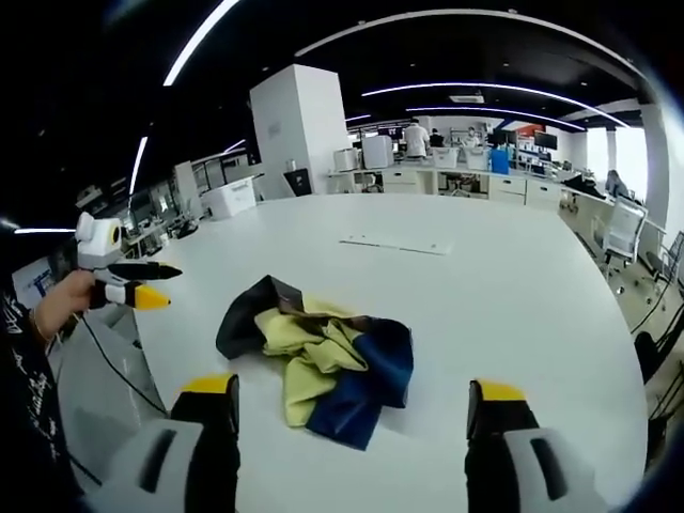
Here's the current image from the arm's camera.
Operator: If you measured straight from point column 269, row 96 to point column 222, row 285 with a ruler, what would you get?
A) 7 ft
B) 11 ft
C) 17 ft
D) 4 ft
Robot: B) 11 ft
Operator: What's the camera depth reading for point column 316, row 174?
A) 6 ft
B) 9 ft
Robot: B) 9 ft
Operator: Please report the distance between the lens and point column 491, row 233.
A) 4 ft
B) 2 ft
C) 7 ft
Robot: B) 2 ft
